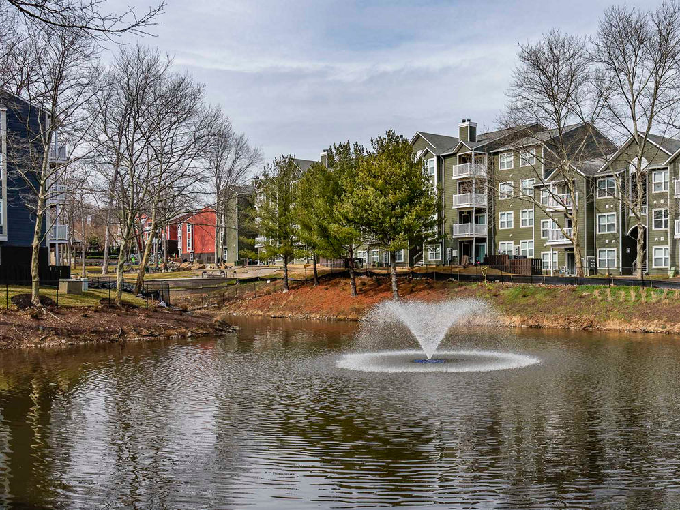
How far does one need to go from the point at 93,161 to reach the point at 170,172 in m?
5.77

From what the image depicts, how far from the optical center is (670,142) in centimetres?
5539

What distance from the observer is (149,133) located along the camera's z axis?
37.8m

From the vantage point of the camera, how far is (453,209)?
2635 inches

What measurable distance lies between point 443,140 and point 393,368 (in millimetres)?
53705

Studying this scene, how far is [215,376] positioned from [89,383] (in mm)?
3724

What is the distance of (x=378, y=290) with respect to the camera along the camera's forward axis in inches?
2040

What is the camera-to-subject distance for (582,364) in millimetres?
22500

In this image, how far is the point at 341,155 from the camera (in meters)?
54.7

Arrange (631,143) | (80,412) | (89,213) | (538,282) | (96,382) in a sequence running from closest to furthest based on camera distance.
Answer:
(80,412) < (96,382) < (538,282) < (631,143) < (89,213)

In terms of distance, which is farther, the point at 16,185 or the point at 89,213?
the point at 89,213

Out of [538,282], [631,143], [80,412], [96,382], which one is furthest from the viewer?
[631,143]

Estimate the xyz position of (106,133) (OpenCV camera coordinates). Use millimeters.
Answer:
(-13352, -6967, 36630)

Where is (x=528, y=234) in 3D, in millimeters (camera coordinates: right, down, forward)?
(18344, -2020, 62545)

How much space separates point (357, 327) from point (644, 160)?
3125cm

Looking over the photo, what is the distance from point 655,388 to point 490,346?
10662 mm

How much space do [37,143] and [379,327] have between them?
1009 inches

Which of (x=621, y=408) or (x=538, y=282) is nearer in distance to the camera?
(x=621, y=408)

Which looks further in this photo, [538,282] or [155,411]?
[538,282]

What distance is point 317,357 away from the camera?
83.1ft

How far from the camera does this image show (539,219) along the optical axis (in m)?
61.3

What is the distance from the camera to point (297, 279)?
6134cm

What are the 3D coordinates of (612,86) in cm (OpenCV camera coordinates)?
(1910, -1182, 4514)
